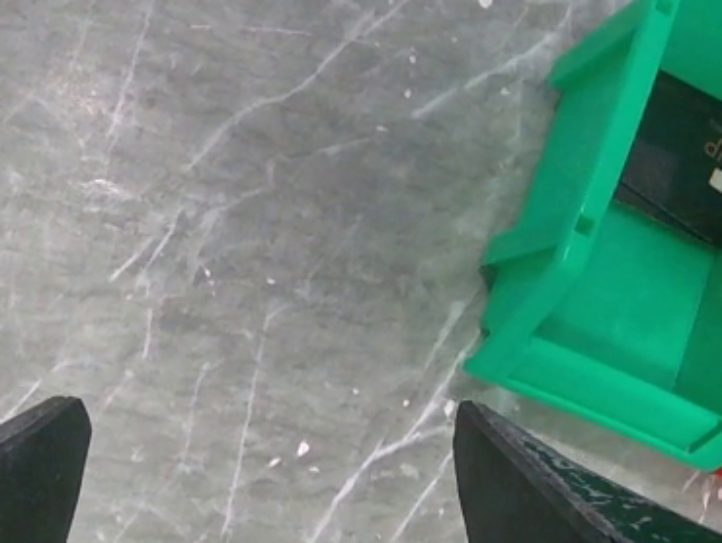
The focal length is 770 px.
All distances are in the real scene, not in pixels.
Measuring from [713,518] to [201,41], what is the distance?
1.047ft

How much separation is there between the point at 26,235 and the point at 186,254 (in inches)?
2.53

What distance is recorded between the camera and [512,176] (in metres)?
0.358

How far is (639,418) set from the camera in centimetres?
31.8

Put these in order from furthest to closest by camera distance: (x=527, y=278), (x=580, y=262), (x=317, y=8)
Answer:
1. (x=317, y=8)
2. (x=527, y=278)
3. (x=580, y=262)

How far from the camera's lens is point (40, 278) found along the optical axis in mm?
298

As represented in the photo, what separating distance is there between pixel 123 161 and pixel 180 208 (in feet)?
0.098

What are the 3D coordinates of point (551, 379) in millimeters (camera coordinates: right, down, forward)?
(76, 44, 311)

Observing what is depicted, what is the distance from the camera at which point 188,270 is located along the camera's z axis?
0.314 m

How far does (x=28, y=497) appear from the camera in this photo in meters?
0.113

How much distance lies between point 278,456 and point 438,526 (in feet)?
0.254

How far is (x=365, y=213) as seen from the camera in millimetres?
338

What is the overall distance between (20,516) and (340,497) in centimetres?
22.2

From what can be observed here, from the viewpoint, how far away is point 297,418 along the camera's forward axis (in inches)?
12.55

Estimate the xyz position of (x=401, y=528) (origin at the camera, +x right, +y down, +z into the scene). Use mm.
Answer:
(17, 111, 325)

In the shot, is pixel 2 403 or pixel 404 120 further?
pixel 404 120

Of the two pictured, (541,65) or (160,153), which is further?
(541,65)

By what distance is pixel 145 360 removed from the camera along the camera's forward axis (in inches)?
12.01

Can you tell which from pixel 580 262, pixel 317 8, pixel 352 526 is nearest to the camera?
pixel 580 262

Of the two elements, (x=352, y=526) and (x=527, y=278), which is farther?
(x=352, y=526)

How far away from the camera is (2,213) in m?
0.297

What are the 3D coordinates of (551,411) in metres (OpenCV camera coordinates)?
(0.085, 0.063, 0.349)

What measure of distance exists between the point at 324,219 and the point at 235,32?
8.9 cm
